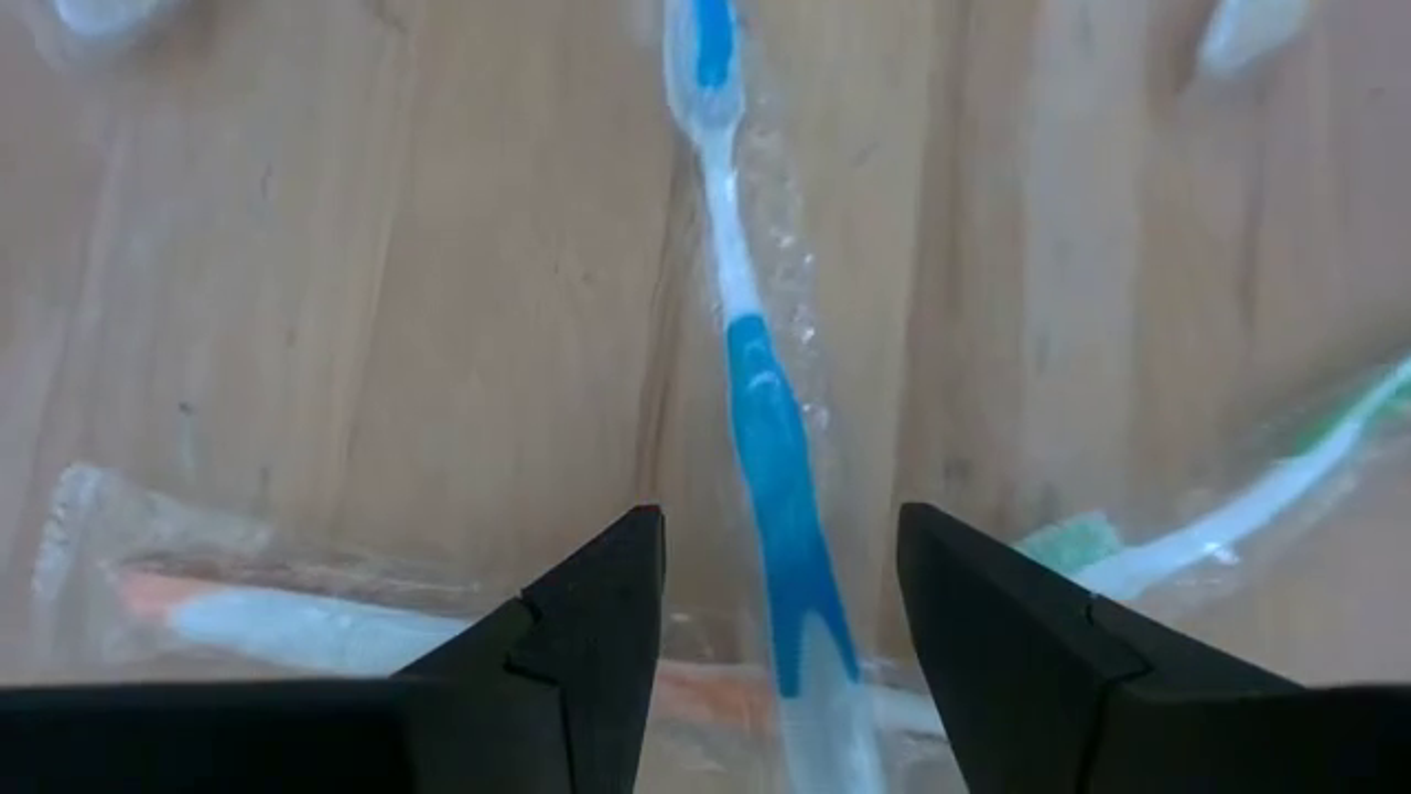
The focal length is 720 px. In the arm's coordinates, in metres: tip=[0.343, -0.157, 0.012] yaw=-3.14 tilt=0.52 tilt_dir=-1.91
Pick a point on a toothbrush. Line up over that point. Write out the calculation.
Toothbrush: at (825, 720)
Going straight down, the gripper lands at: (752, 525)
Offset right in the picture ≈ 0.013 m
Offset up in the picture ≈ -0.033 m
Picture right, in the arm's axes = (cos(yaw), sin(yaw)) = (cos(-3.14), sin(-3.14)) = (-1.000, -0.002)
Picture up, in the arm's axes = (-sin(yaw), cos(yaw)) = (0.002, -1.000)
Move = offset right · picture right + offset up · picture up = 0.013 · (-1.000, -0.002) + (-0.033) · (0.002, -1.000) = (-0.013, 0.033) m
New position = tip + move = (0.343, -0.157) + (-0.013, 0.033) = (0.330, -0.124) m
Length of the move = √((-0.013)² + 0.033²) = 0.035 m
Lined up before moving (within 0.02 m)? 0.035 ≥ 0.02, so no
